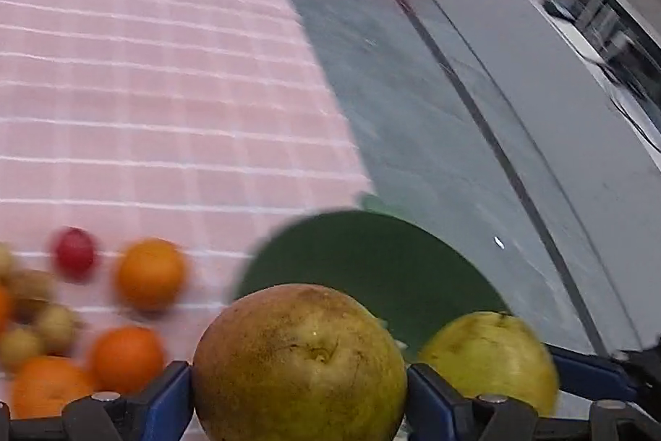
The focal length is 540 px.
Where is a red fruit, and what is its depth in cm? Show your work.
Position in the image: (74, 253)
Opposite edges: (75, 227), (75, 282)
Span in the image = 282 - 227 = 55 px
True span ≈ 3.1 cm
Distance = focal length * true span / span in the image = 540 * 3.1 / 55 = 30.4 cm
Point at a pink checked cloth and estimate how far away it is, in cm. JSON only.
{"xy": [13, 52], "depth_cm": 38.0}
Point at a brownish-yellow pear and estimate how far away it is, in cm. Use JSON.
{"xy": [300, 363], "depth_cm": 11.0}
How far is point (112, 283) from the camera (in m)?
0.311
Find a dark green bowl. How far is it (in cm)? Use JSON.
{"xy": [374, 262], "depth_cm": 33.2}
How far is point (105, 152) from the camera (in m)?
0.364
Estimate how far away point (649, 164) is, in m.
1.228
